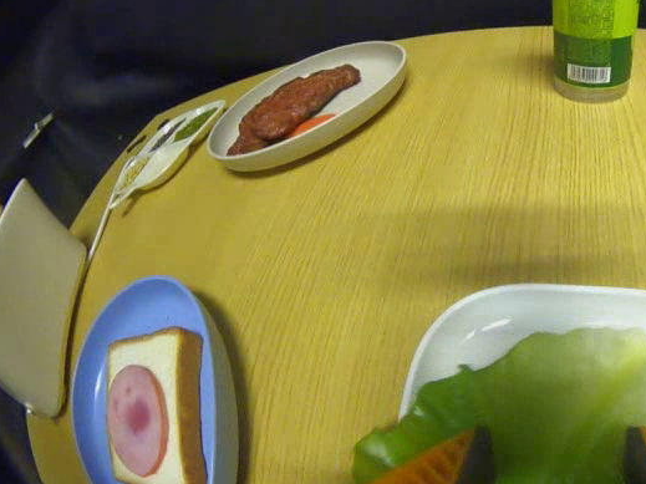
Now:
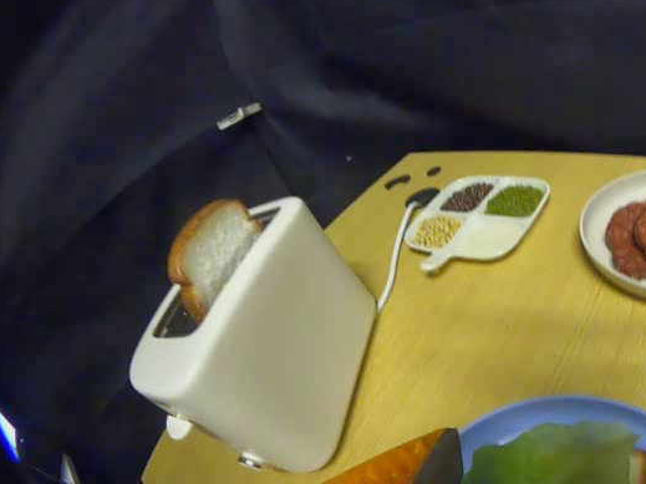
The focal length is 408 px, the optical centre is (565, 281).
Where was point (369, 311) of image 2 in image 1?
[79, 261]
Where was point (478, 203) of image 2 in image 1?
[169, 137]
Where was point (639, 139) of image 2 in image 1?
[325, 38]
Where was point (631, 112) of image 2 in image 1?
[313, 14]
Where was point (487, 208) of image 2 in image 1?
[173, 139]
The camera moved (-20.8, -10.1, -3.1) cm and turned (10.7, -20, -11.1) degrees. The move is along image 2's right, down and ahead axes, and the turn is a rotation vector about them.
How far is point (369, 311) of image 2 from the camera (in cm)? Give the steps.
Match in image 1: (79, 261)
Lens distortion: too large to triangulate
Depth ≈ 37.2 cm
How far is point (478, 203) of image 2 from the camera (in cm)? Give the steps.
Match in image 1: (169, 137)
Lens distortion: too large to triangulate
Depth ≈ 49.6 cm
